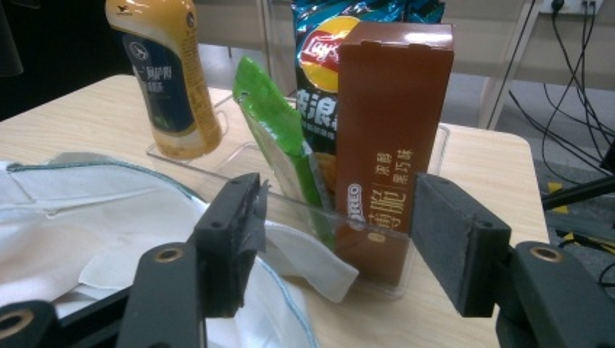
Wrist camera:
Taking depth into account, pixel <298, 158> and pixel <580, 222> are 55 in apart.
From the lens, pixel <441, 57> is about 5 in away.
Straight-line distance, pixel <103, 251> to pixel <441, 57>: 12 in.
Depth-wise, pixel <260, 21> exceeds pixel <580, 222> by 19 in.
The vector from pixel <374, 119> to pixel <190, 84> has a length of 6 in.
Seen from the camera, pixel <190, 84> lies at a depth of 10 in.
